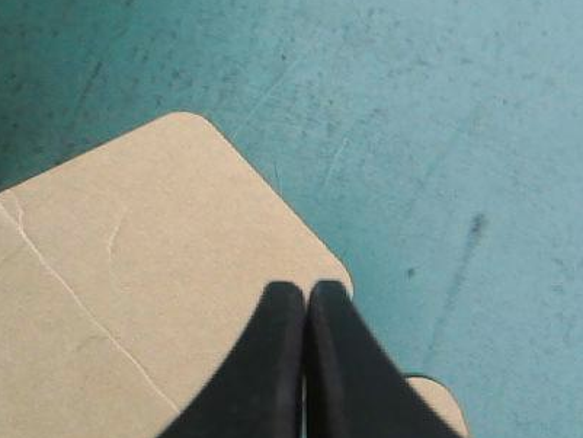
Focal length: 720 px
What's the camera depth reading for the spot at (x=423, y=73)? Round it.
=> 33cm
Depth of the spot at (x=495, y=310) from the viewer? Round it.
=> 33cm
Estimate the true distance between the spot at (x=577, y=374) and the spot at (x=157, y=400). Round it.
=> 19cm
